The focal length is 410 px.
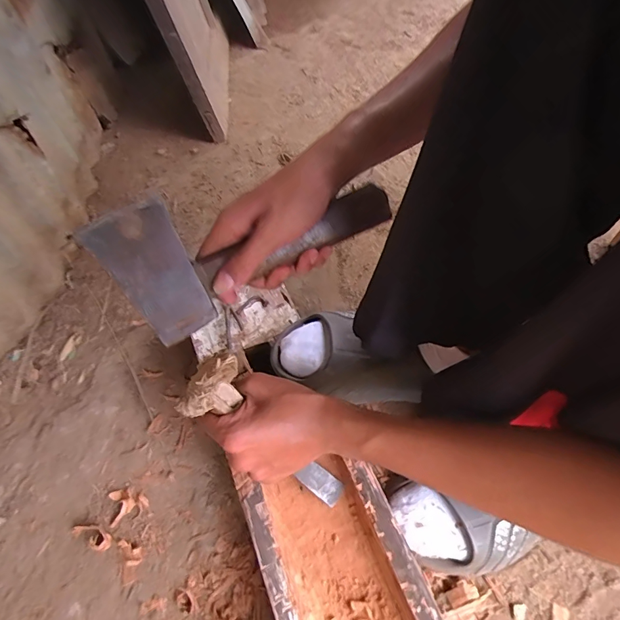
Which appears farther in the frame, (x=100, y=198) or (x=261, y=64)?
(x=261, y=64)

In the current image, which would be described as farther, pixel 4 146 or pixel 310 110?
pixel 310 110

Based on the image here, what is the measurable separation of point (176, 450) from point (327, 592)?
0.230 metres

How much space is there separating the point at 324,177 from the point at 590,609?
19.29 inches

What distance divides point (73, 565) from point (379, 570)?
315 mm

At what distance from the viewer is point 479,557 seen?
40.5 centimetres

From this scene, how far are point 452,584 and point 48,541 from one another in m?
0.427

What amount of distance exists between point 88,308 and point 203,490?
341 millimetres

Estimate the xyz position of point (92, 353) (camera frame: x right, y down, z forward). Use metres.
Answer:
(-0.310, 0.062, 0.580)

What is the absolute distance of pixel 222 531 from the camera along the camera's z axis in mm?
443

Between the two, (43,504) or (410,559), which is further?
(43,504)

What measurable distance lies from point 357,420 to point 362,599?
18.3 centimetres

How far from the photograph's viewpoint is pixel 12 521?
452mm

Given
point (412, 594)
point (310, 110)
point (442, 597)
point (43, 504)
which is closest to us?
point (412, 594)

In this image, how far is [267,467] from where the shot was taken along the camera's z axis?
36.2cm

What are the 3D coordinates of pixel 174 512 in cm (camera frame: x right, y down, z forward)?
(-15.1, 22.6, 45.5)

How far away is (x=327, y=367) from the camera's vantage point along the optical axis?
453 millimetres

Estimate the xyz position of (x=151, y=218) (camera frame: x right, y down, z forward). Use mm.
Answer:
(-124, -71, 317)

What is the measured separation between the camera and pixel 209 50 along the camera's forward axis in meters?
0.915

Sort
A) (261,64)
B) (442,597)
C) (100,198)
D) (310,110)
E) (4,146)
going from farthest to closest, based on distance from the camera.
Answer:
(261,64) → (310,110) → (100,198) → (4,146) → (442,597)

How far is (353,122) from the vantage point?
338 millimetres

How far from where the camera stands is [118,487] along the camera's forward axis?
1.536 ft

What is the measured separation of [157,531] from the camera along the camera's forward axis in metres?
0.443
